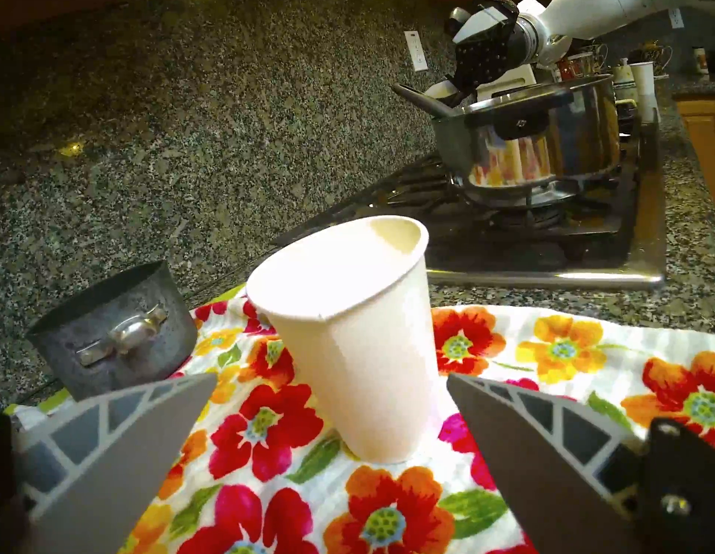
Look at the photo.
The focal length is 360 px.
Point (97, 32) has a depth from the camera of 16.4 in.
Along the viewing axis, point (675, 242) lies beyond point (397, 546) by 5.6 in.
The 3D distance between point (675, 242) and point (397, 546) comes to 12.8 in.
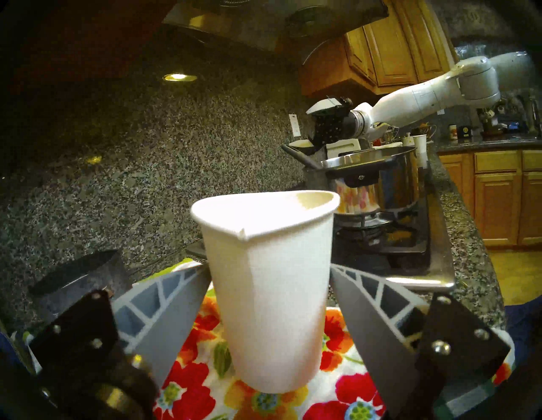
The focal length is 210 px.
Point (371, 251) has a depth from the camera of 10.5 in.
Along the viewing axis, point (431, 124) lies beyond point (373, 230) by 54.2 in.
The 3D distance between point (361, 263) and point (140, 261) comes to 18.7 in.
